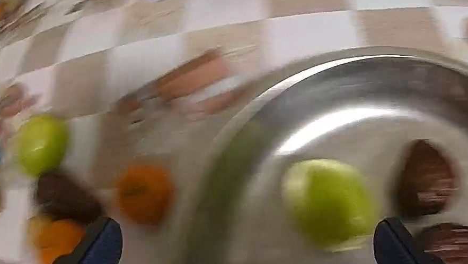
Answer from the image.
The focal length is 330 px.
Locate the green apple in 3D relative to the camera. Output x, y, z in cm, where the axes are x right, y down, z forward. (3.8, 3.3, 14.5)
